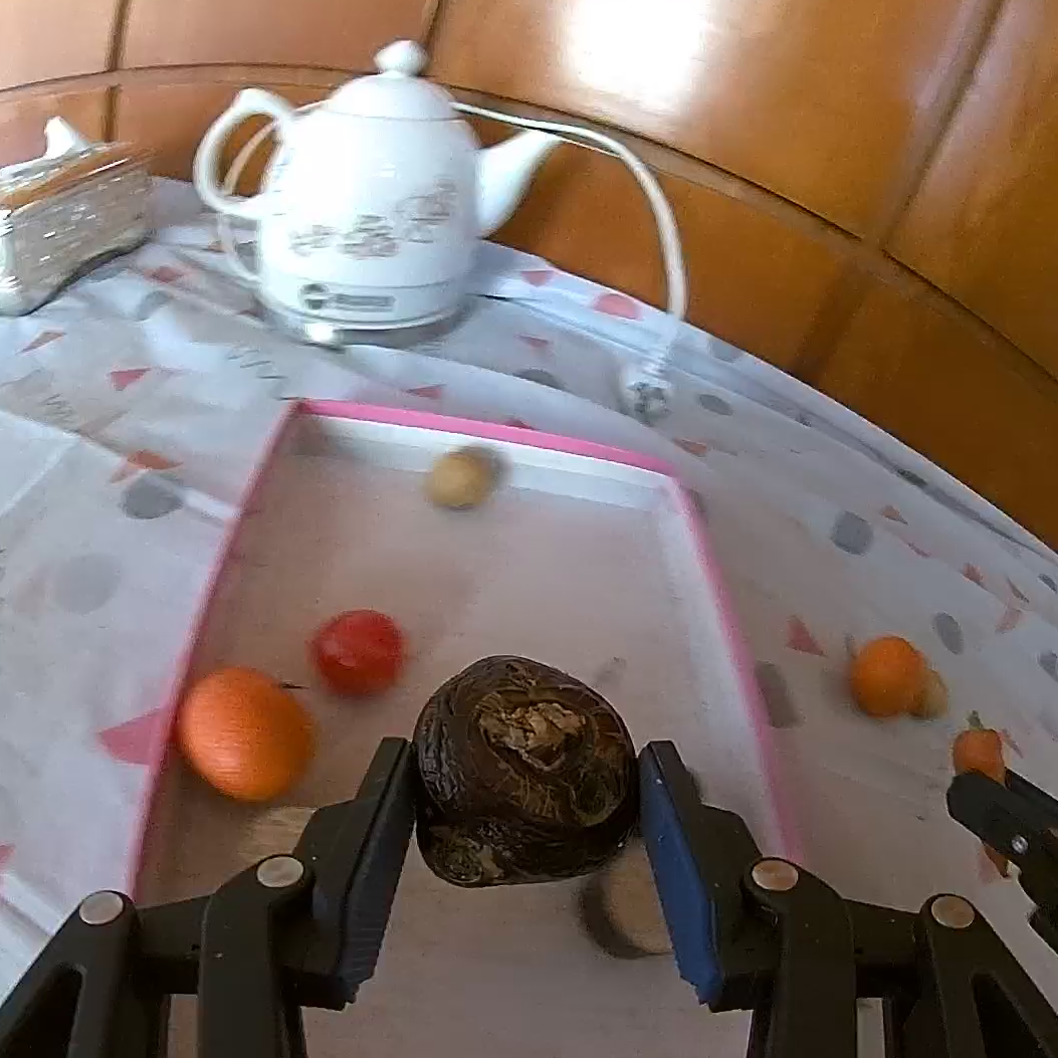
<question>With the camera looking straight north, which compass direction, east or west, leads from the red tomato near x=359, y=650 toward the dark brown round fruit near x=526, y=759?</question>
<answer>east</answer>
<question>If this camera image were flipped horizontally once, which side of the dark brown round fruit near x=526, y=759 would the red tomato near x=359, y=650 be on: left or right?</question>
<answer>right</answer>
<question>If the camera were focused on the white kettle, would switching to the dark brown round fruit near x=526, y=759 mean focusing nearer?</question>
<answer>yes</answer>
